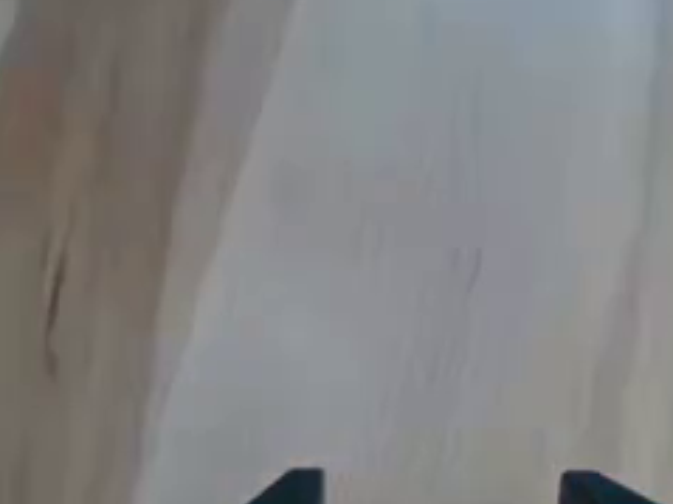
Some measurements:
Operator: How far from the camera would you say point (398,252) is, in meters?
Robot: ~0.149m.
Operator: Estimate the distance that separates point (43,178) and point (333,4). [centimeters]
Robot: ~5.9cm.
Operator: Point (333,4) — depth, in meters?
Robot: ~0.166m.
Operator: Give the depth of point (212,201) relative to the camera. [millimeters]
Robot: ~150mm.
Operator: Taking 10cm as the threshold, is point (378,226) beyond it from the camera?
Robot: Yes.
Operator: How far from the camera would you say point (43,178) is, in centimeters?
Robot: ~14.9cm.
